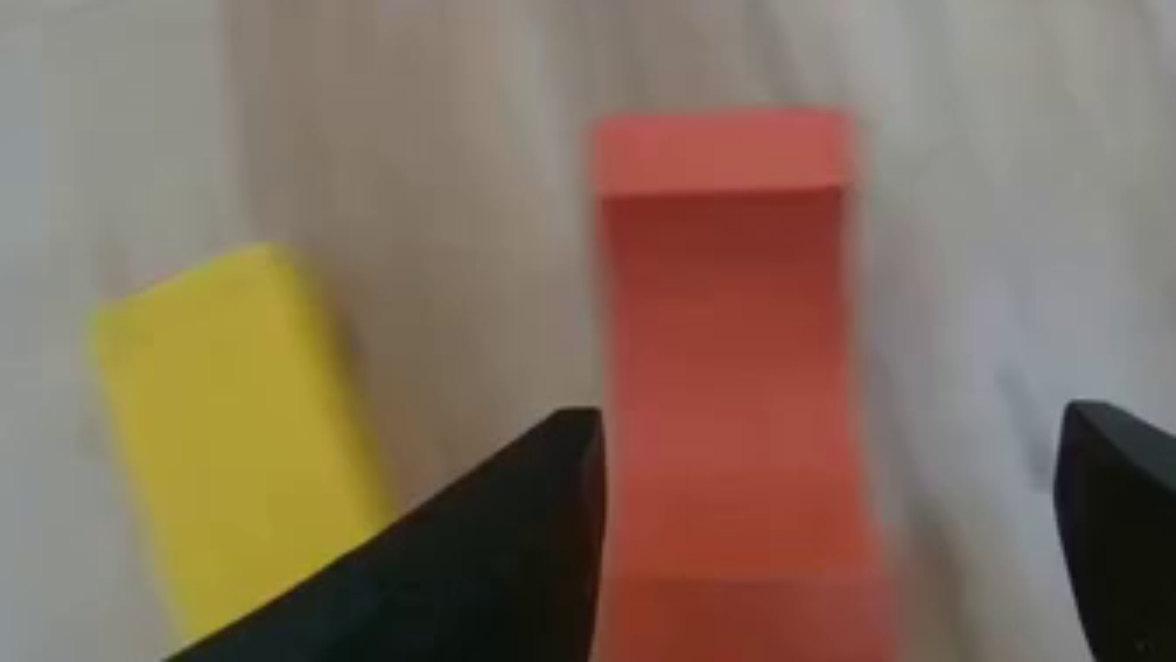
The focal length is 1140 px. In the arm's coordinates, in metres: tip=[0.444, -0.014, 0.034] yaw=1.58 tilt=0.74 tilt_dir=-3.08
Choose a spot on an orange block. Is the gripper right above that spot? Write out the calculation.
Orange block: at (750, 586)
Going straight down, the gripper lands at: (826, 501)
Error right in the image ≈ -0.009 m
Error up in the image ≈ -0.010 m
Image right, in the arm's axes = (cos(yaw), sin(yaw)) = (cos(1.58), sin(1.58)) = (-0.009, 1.000)
Image up, in the arm's axes = (-sin(yaw), cos(yaw)) = (-1.000, -0.009)
Move = error right × image right + error up × image up = -0.009 × (-0.009, 1.000) + (-0.010) × (-1.000, -0.009) = (0.010, -0.009) m
Target = tip + move = (0.444, -0.014) + (0.010, -0.009) = (0.454, -0.023) m
Length of the move = √(0.010² + (-0.009)²) = 0.013 m
Lined up (within 0.02 m)? 0.013 < 0.02, so yes
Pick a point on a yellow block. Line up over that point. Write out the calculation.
Yellow block: at (236, 415)
Going straight down, the gripper lands at: (826, 501)
Error right in the image ≈ -0.069 m
Error up in the image ≈ 0.009 m
Image right, in the arm's axes = (cos(yaw), sin(yaw)) = (cos(1.58), sin(1.58)) = (-0.009, 1.000)
Image up, in the arm's axes = (-sin(yaw), cos(yaw)) = (-1.000, -0.009)
Move = error right × image right + error up × image up = -0.069 × (-0.009, 1.000) + 0.009 × (-1.000, -0.009) = (-0.008, -0.069) m
Target = tip + move = (0.444, -0.014) + (-0.008, -0.069) = (0.436, -0.083) m
Length of the move = √((-0.008)² + (-0.069)²) = 0.069 m
Lined up already (within 0.02 m)? 0.069 ≥ 0.02, so no
